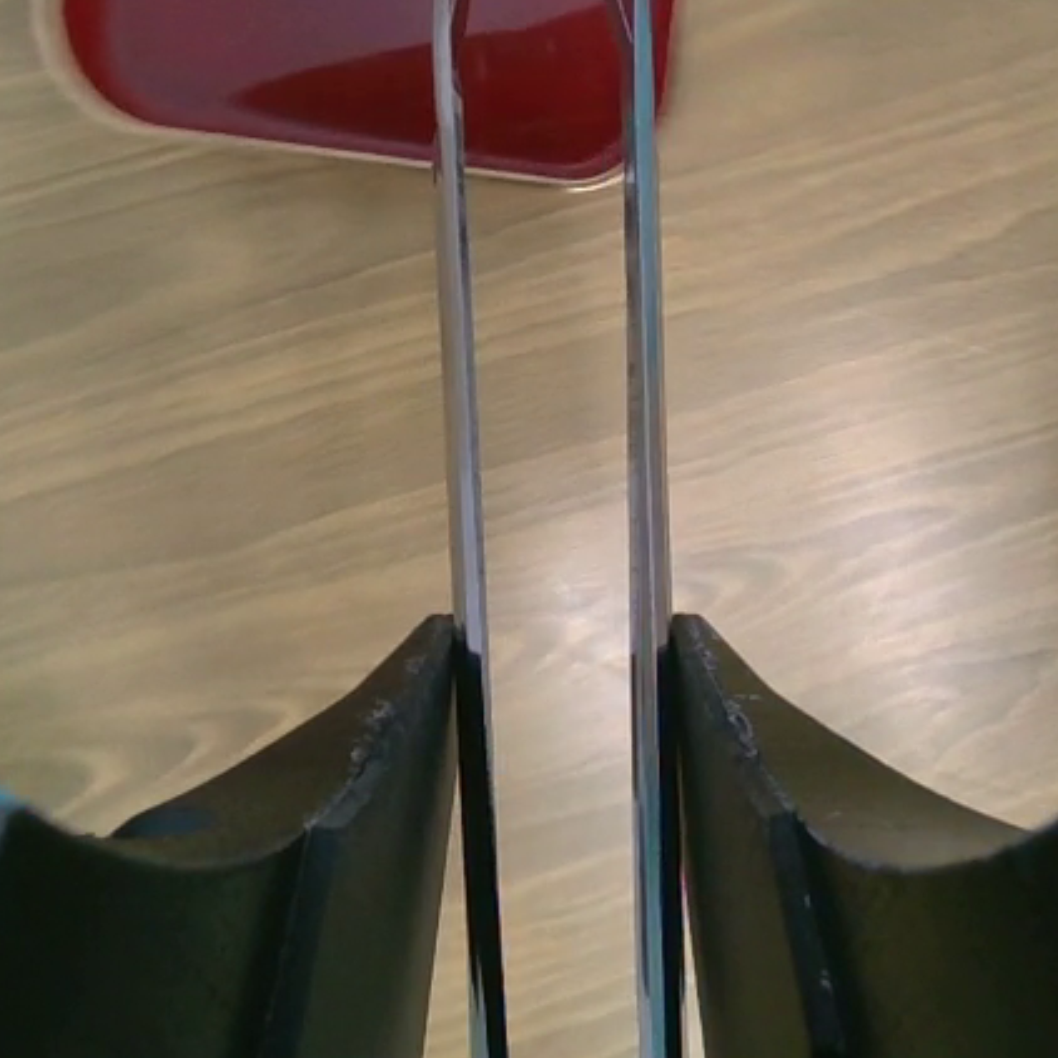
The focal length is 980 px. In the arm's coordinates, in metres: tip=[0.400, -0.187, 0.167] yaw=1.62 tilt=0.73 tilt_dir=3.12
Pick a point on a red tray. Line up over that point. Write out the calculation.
Red tray: at (269, 26)
Spot straight below the gripper: (536, 504)
Offset right in the image ≈ -0.072 m
Offset up in the image ≈ 0.137 m
Image right, in the arm's axes = (cos(yaw), sin(yaw)) = (cos(1.62), sin(1.62)) = (-0.049, 0.999)
Image up, in the arm's axes = (-sin(yaw), cos(yaw)) = (-0.999, -0.049)
Move = offset right × image right + offset up × image up = -0.072 × (-0.049, 0.999) + 0.137 × (-0.999, -0.049) = (-0.133, -0.079) m
New position = tip + move = (0.400, -0.187) + (-0.133, -0.079) = (0.267, -0.266) m
Length of the move = √((-0.133)² + (-0.079)²) = 0.155 m
Lined up already (within 0.02 m)? 0.155 ≥ 0.02, so no
